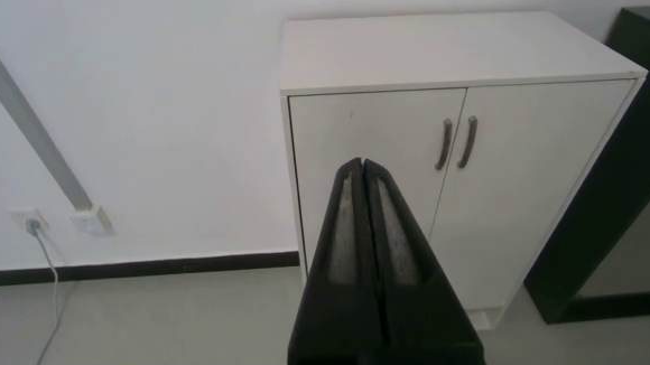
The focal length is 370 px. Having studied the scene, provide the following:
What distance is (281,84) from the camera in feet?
1.635

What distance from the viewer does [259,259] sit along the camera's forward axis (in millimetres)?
1215

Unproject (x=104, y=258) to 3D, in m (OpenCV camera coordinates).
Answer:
(-0.698, 0.240, 1.181)

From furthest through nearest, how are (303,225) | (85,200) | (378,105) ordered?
(85,200) → (303,225) → (378,105)

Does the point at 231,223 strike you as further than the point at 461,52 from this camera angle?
Yes

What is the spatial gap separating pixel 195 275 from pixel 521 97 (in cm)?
109.6

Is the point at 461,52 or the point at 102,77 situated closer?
the point at 461,52

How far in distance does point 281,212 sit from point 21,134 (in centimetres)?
64.9

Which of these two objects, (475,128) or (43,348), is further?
(43,348)

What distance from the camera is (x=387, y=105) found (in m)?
0.530

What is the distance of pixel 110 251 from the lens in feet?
3.812

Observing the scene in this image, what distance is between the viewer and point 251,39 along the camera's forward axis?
0.756m

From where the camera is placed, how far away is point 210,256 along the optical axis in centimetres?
120.1

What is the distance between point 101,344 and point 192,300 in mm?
275

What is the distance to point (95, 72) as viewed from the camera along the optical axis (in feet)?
2.571

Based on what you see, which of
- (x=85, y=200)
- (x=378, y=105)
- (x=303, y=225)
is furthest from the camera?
(x=85, y=200)

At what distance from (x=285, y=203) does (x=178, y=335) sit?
20.29 inches

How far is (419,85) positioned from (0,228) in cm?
123.8

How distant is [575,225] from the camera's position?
0.915m

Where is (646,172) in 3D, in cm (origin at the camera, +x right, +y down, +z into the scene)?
(63.8, -1.9, 71.4)

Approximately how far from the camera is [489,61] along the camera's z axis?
55.7cm

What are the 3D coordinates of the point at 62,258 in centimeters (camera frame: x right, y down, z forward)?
(-82.7, 23.9, 117.2)

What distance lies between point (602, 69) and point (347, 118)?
380 mm
